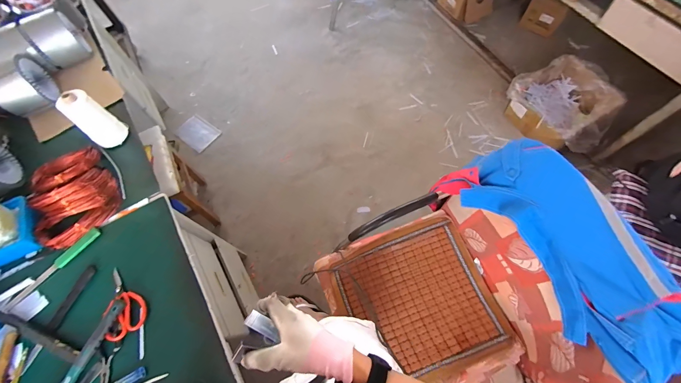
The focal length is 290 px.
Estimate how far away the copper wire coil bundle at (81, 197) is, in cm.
74.3
